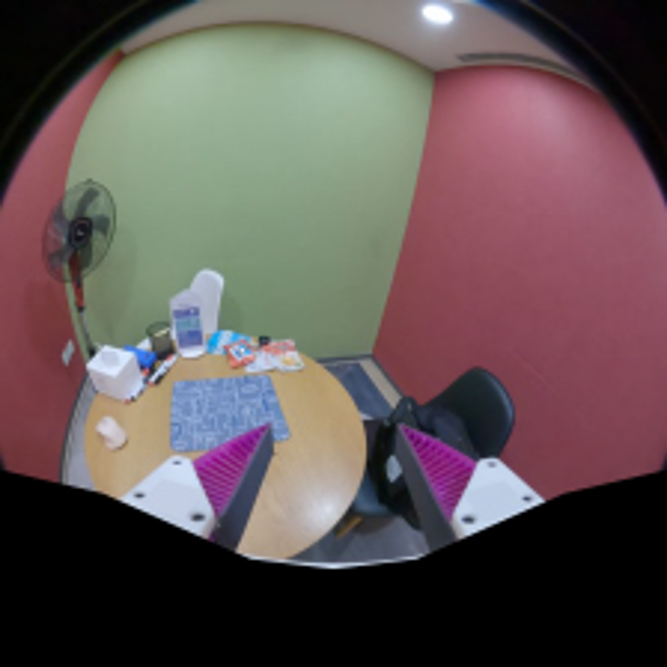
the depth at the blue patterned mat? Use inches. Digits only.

24.0

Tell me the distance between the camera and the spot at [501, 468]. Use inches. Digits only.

3.3

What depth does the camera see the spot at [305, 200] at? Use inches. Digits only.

55.1

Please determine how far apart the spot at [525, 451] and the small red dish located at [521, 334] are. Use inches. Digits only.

not found

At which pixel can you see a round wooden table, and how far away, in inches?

[308, 448], 22.7 inches

